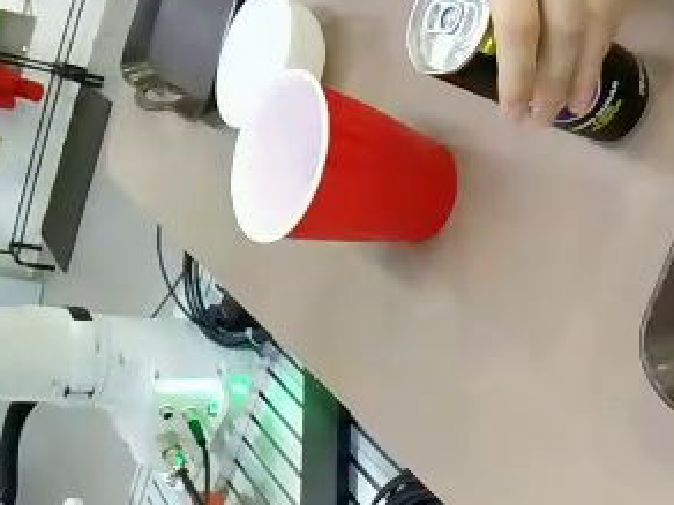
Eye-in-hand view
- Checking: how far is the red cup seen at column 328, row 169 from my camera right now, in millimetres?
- About 419 millimetres
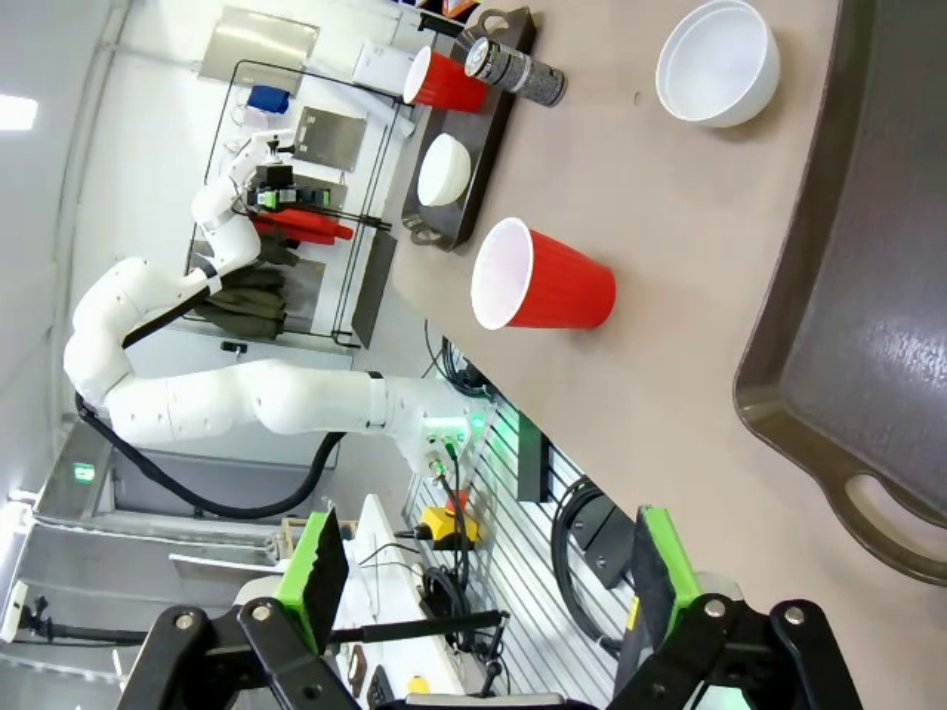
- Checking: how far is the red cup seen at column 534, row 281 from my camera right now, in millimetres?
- About 418 millimetres
